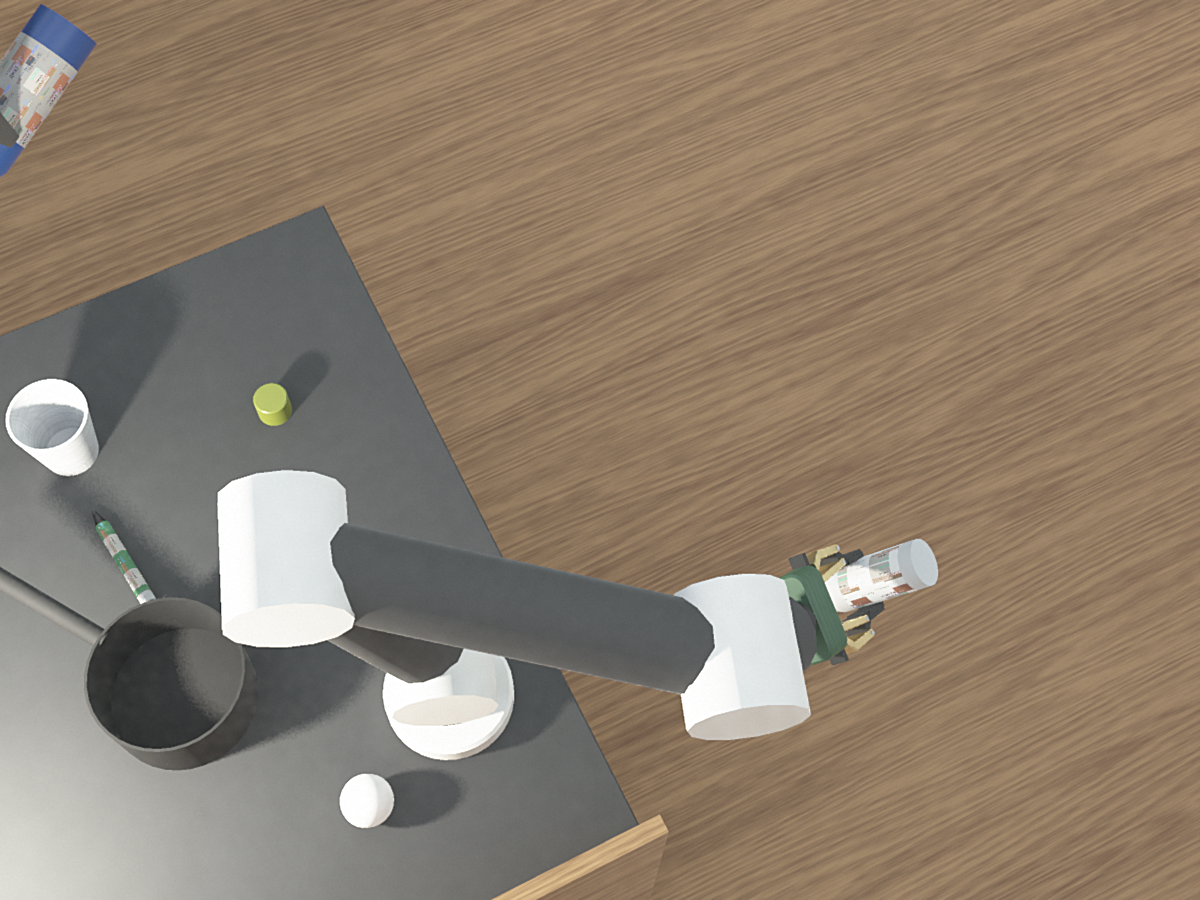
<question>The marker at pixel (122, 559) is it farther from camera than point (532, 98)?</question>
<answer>No.</answer>
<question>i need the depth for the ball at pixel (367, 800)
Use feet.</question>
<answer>6 ft.</answer>
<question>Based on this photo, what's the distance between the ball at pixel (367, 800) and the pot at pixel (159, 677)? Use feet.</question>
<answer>1 ft.</answer>
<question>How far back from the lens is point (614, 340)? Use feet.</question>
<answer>9 ft.</answer>
